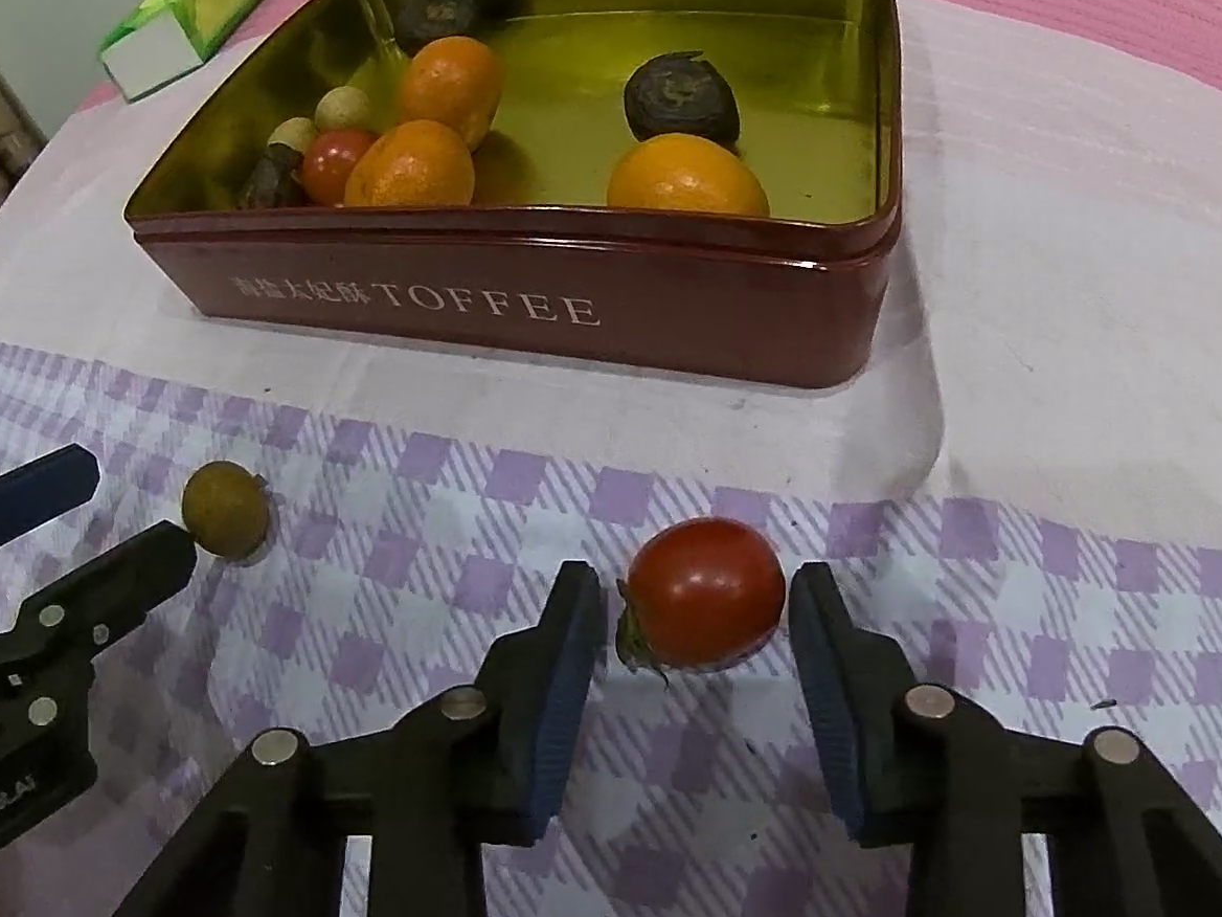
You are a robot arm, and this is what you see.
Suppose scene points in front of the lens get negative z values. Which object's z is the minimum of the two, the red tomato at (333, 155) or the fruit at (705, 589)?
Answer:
the red tomato
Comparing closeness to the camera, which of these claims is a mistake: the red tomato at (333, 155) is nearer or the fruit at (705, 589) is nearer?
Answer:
the red tomato is nearer
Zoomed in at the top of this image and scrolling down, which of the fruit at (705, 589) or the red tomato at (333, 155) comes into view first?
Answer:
the red tomato
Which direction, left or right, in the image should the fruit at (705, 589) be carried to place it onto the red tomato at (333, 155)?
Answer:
left
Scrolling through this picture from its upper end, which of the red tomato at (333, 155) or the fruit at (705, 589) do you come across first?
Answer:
the red tomato
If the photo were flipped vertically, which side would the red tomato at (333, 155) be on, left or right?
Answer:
left
